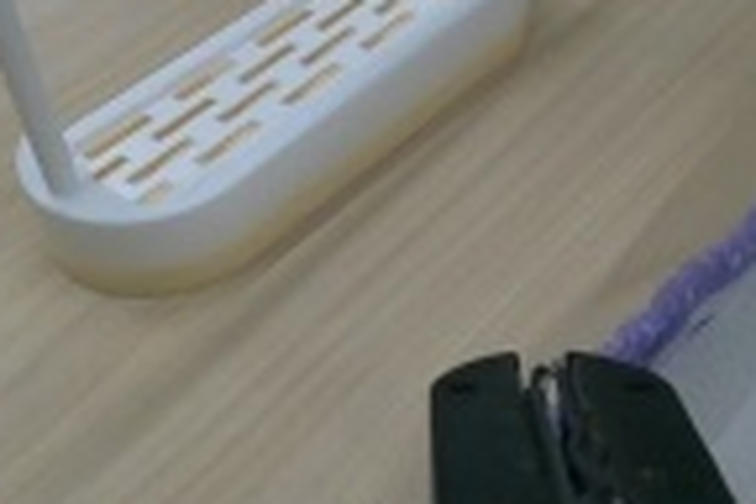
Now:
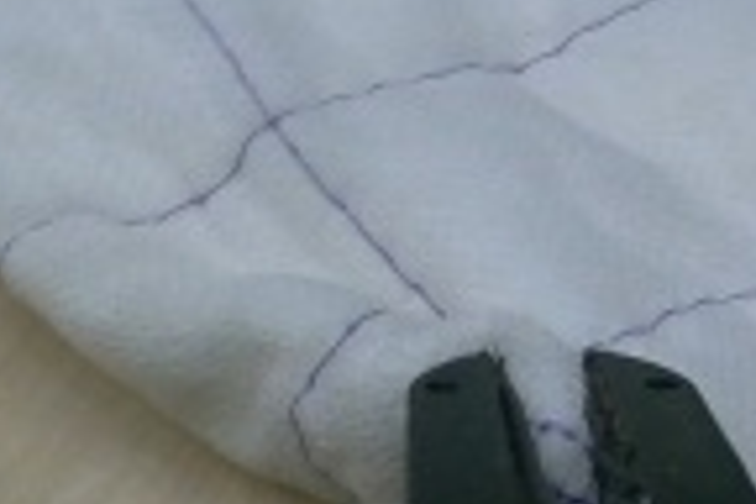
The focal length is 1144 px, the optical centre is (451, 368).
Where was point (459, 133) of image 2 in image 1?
out of view
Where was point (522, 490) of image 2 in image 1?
on the gripper
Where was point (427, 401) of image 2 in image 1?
on the gripper
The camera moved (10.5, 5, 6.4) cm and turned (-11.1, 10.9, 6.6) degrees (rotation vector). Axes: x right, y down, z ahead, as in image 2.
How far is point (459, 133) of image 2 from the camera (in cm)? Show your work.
In image 1: out of view, so can't triangulate
Depth by eye ~ 14.7 cm
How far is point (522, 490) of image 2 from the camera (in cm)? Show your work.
In image 1: it moves with the camera, so can't triangulate
Depth by eye ~ 8.5 cm
